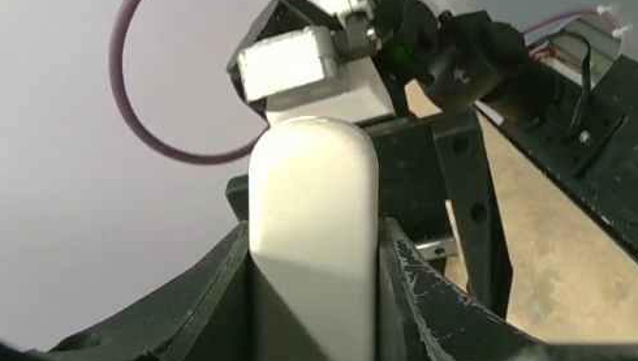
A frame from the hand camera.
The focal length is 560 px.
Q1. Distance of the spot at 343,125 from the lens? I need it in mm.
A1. The depth is 120 millimeters.

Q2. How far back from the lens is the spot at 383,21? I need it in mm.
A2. The camera is 367 millimeters from the spot at 383,21.

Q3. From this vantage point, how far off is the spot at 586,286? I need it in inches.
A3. About 17.3 inches from the camera.

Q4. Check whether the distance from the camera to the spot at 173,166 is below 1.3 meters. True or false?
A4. true

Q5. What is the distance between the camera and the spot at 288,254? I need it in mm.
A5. It's roughly 119 millimeters from the lens.

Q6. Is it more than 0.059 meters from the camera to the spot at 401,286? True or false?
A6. true

